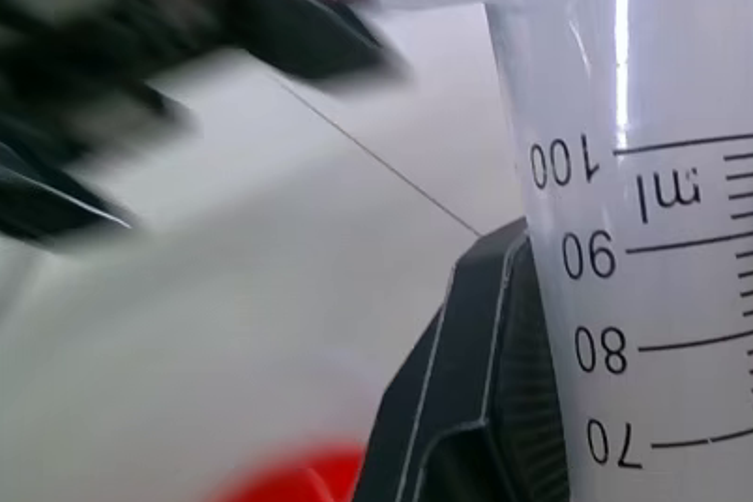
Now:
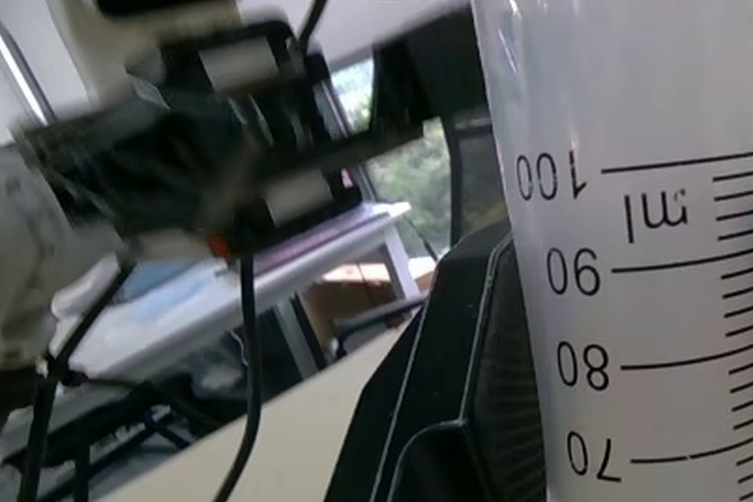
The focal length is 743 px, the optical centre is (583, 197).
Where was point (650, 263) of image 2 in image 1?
moved
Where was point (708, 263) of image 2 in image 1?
moved
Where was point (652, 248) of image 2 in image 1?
moved
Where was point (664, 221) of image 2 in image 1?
moved
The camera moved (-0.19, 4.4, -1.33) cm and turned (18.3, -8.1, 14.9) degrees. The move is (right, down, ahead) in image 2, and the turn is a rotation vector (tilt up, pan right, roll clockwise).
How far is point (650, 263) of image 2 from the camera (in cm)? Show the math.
Match in image 1: it moved, so can't triangulate
Estimated depth ≈ 7.7 cm
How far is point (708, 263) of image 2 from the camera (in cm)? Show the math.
Match in image 1: it moved, so can't triangulate
Estimated depth ≈ 7.8 cm
